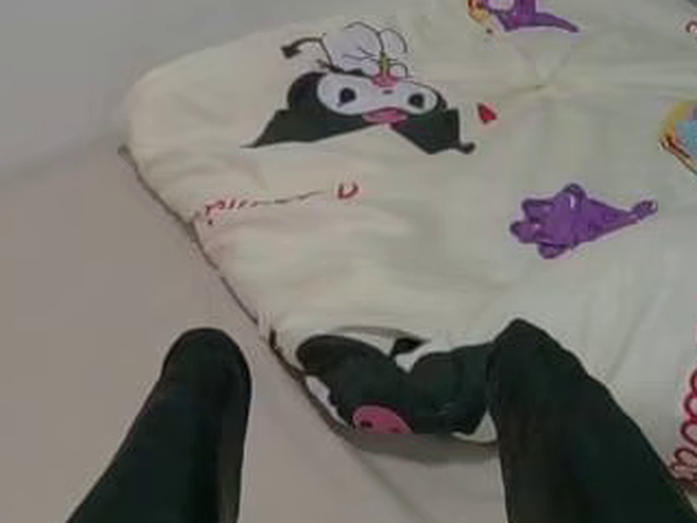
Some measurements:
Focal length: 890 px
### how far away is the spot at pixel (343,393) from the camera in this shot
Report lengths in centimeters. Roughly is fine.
approximately 58 cm

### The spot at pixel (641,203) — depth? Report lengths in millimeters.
approximately 709 mm

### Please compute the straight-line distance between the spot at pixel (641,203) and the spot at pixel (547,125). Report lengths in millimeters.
approximately 140 mm

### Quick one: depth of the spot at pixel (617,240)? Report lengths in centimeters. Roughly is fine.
approximately 58 cm

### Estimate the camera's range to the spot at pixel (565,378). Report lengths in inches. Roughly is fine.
approximately 4 in

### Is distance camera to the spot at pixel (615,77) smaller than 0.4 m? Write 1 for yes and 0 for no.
0

